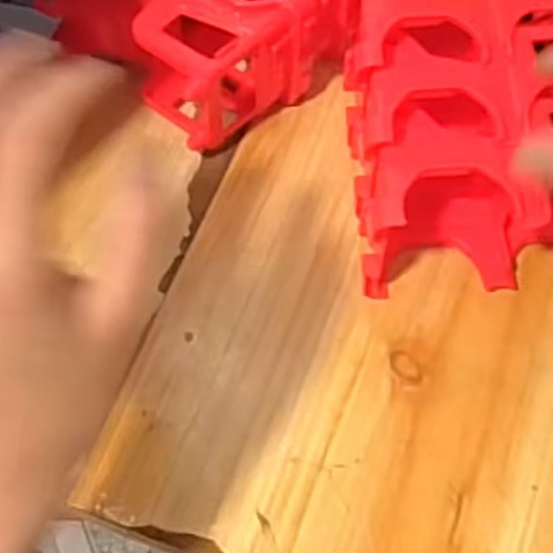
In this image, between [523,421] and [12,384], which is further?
[523,421]

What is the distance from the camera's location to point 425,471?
0.40 metres

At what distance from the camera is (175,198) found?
45.9 cm

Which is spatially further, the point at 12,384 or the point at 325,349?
the point at 325,349

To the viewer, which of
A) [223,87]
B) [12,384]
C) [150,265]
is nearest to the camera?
[12,384]

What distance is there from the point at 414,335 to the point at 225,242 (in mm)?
116

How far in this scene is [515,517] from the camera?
39.0cm

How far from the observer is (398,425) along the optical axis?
407 millimetres

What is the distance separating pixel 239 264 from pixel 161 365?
7.2 cm

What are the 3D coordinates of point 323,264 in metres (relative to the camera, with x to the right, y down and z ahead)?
(0.027, -0.007, 0.449)

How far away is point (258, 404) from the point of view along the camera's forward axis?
411 millimetres

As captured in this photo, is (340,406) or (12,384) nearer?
(12,384)

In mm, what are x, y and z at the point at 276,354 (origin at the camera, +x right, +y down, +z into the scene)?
(0, 41, 424)

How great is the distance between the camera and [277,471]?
1.299ft

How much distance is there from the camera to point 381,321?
0.43 m

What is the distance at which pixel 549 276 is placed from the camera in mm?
451

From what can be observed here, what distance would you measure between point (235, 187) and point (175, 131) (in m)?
0.05

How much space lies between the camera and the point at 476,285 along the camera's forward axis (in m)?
0.44

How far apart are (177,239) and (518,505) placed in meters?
0.22

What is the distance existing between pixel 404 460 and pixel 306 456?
49 mm

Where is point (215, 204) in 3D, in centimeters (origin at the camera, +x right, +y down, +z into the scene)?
(-3.5, -4.1, 46.1)

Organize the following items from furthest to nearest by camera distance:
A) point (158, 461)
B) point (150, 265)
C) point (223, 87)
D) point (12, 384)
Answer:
point (223, 87) > point (150, 265) > point (158, 461) > point (12, 384)

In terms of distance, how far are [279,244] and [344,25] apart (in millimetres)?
141
